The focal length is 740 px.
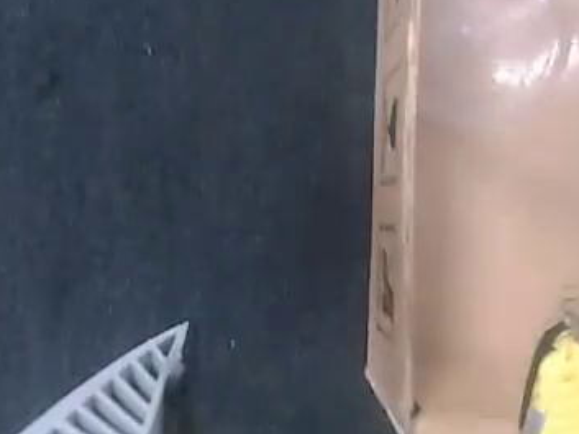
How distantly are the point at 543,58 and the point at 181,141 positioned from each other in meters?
0.09

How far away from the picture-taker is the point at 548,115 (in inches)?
7.43

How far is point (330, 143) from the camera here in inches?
7.38

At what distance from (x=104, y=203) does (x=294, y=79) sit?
57 mm

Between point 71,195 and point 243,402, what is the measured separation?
0.07 meters

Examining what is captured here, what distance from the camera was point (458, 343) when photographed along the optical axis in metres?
0.19

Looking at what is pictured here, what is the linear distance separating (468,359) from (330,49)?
3.33 inches

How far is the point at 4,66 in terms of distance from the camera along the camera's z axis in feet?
0.61

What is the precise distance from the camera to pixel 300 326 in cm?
18.5

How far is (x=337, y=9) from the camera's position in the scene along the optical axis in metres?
0.19

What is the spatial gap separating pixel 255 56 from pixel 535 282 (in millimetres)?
90

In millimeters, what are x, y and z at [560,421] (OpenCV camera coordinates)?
(40, 30, 110)

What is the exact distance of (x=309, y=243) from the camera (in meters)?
0.19

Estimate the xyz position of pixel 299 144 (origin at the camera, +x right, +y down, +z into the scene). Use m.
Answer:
(0.002, -0.018, 0.187)

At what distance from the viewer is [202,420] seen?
18.4cm

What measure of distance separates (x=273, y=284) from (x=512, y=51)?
0.08 m

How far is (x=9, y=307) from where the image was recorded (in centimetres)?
18.4

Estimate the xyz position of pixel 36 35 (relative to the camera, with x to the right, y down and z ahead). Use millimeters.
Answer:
(-63, -45, 186)
